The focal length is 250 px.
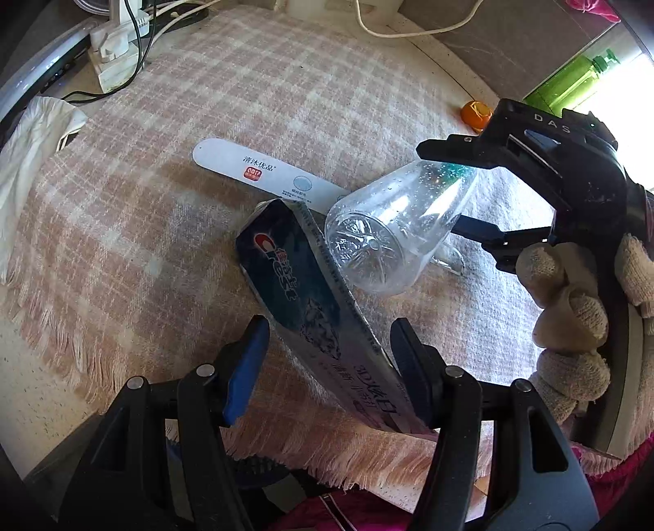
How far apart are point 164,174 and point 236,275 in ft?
0.291

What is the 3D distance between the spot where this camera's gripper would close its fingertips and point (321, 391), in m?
0.044

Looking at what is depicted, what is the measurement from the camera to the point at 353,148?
0.199 meters

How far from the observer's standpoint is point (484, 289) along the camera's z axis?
19.3 centimetres

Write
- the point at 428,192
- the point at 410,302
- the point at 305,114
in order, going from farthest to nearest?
the point at 305,114 > the point at 410,302 > the point at 428,192

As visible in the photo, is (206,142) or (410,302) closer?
(206,142)

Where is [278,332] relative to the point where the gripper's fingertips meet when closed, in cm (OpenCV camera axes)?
(-2.8, 0.7, 0.7)

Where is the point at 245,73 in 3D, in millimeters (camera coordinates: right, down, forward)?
(-80, -181, 186)

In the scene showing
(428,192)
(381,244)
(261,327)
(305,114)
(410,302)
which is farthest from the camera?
(305,114)

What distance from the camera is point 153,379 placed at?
4.27 inches

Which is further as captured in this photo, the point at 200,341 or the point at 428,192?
the point at 428,192

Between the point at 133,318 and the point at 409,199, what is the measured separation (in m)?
0.177

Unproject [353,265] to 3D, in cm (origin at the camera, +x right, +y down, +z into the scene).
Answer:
(1.3, 0.3, 13.0)

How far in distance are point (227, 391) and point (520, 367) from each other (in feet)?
0.868

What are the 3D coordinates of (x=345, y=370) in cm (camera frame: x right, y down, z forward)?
(0.8, 5.2, 11.1)

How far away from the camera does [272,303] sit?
13.3 cm

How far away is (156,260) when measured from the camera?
125 mm

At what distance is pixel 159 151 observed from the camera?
5.56 inches

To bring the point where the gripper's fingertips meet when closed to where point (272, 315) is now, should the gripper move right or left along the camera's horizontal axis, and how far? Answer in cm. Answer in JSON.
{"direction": "left", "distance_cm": 3.1}

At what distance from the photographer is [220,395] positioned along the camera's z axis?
0.066 metres

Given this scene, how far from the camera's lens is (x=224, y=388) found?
0.068m

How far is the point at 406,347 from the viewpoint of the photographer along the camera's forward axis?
0.090 m

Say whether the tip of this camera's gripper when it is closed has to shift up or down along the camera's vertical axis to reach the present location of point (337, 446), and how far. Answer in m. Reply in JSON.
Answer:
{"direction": "down", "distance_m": 0.085}

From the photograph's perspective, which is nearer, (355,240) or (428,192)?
(355,240)

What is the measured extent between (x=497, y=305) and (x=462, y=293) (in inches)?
2.00

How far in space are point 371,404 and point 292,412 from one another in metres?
0.050

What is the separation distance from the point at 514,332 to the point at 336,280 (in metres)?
0.212
